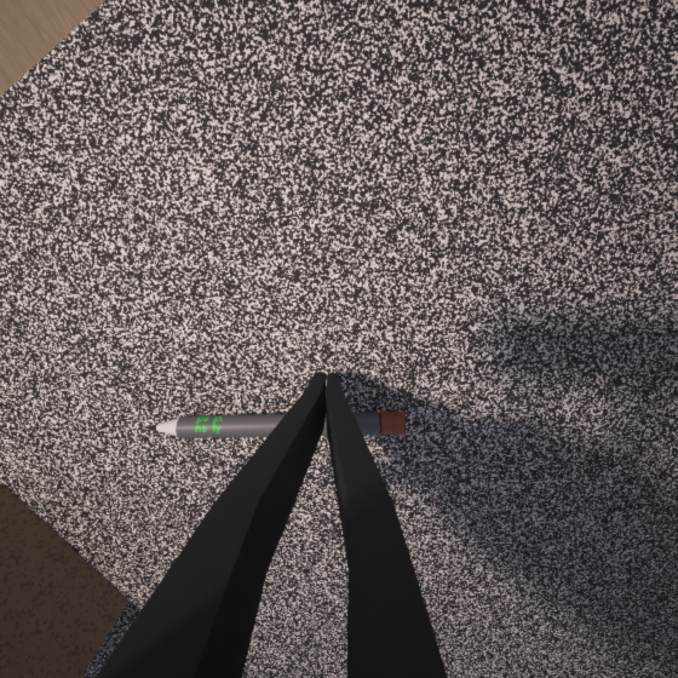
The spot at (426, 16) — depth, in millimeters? About 116 millimeters.
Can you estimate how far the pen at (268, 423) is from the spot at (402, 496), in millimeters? About 85 millimeters.
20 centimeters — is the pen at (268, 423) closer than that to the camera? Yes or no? Yes.
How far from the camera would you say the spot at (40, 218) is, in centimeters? About 13.7 centimeters.
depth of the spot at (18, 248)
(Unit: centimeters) About 14.0 centimeters.
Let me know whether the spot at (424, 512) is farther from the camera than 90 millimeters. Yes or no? Yes.
